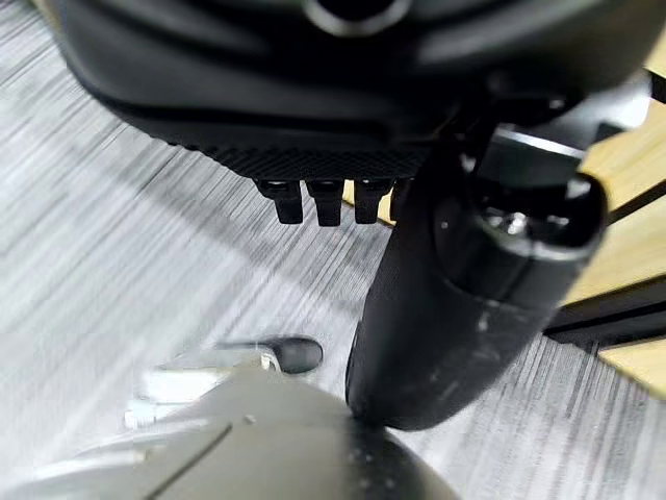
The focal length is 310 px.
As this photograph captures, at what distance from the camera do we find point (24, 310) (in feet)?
1.856

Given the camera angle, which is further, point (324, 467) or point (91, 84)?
point (324, 467)

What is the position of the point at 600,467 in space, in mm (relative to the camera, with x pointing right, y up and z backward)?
(455, -368, -569)

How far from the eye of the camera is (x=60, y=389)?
1.740 feet

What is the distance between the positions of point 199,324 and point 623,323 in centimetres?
72.3

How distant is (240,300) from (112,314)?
0.229 m

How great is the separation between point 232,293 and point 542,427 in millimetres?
629

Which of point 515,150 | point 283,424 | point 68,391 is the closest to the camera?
point 515,150

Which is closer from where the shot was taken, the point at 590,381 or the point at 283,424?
the point at 283,424

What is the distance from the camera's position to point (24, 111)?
70.4cm

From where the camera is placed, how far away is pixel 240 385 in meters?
0.181

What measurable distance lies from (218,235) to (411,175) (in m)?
0.621

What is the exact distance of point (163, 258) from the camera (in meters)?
0.611

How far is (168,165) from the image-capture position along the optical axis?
2.221 ft

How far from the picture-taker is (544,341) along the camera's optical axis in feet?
2.082

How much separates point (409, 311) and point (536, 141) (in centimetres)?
3.7

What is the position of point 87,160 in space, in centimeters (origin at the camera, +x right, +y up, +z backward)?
(-56.5, 22.3, -67.0)

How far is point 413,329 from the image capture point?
0.066m

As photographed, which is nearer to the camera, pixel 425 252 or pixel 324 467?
pixel 425 252

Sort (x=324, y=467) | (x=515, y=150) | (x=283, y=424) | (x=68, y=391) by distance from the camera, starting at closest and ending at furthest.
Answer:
(x=515, y=150), (x=324, y=467), (x=283, y=424), (x=68, y=391)

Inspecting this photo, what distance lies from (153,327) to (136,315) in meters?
0.041

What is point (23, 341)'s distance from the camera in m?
0.550

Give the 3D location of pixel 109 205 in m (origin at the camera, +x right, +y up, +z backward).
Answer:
(-0.491, 0.120, -0.639)
